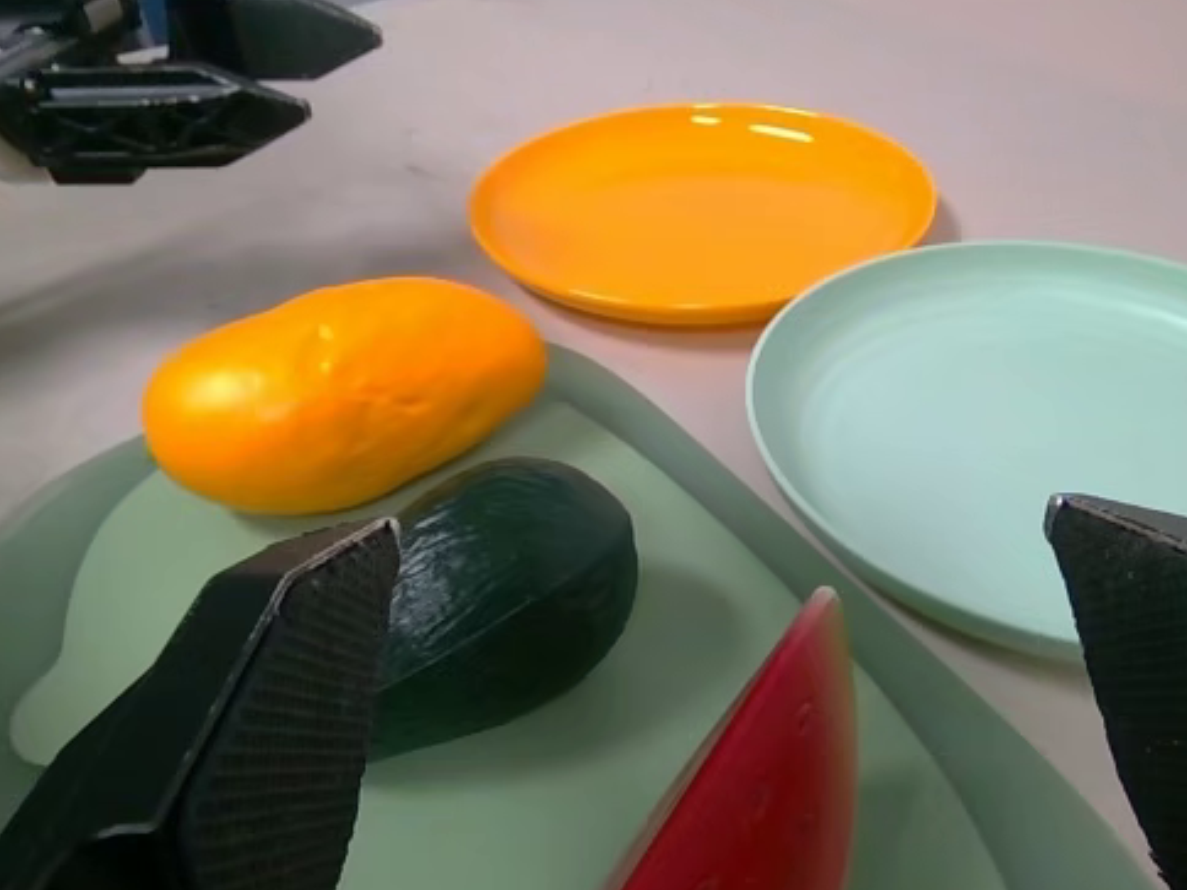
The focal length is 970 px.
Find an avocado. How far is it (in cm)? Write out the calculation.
Pixel: (513, 597)
Edge pixels: (495, 723), (531, 458)
Size in pixels = sqrt((531 - 495)^2 + (723 - 458)^2) = 267 px
True size: about 6.0 cm
Distance from the camera = focal length * true size / size in pixels = 970 * 6.0 / 267 = 21.8 cm
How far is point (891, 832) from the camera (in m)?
0.196
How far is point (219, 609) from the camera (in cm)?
7.2
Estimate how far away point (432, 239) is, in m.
0.418
